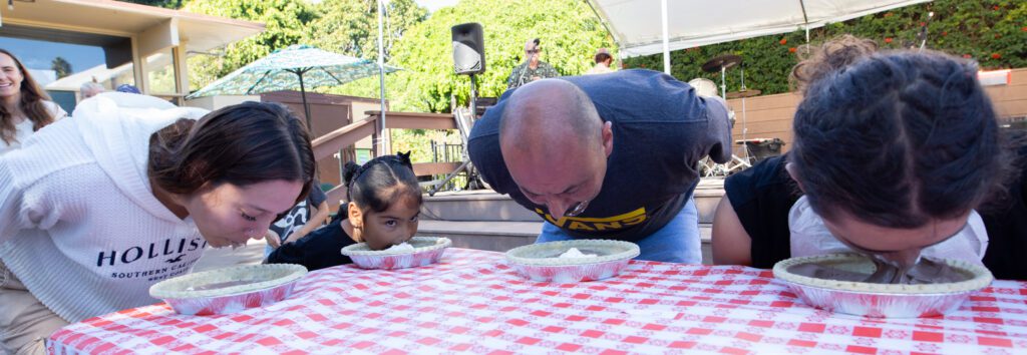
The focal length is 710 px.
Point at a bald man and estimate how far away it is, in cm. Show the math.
Position in the image: (606, 158)
Edge pixels: (470, 137), (727, 160)
Size in the image = √((727 − 470)² + (160 − 137)²) = 258 px
Real size ≈ 55.7 cm
Distance from the camera = focal length × real size ÷ size in the image = 710 × 55.7 ÷ 258 = 153.3 cm
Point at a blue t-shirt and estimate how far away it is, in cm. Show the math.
Position in the image: (635, 158)
Edge pixels: (486, 181), (729, 131)
Size in the image = √((729 − 486)² + (181 − 131)²) = 248 px
Real size ≈ 54.8 cm
Distance from the camera = focal length × real size ÷ size in the image = 710 × 54.8 ÷ 248 = 156.9 cm
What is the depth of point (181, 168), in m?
1.302
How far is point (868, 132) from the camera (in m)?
0.910
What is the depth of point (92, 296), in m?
1.482
